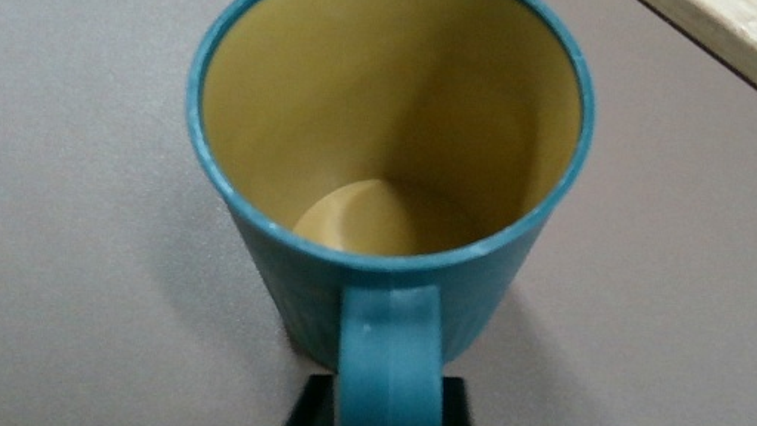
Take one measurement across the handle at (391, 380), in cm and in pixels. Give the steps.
Real size ~ 1.7 cm
Endpoints: (339, 380), (441, 380)
Size in pixels = 441 - 339 = 102 px
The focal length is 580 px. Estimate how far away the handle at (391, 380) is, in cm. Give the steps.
Depth = focal length * real size / size in pixels = 580 * 1.7 / 102 = 9.7 cm
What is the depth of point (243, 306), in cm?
19.0
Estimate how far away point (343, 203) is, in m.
0.200
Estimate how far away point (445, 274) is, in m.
0.100
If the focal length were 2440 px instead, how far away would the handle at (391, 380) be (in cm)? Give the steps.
Depth = focal length * real size / size in pixels = 2440 * 1.7 / 102 = 40.7 cm
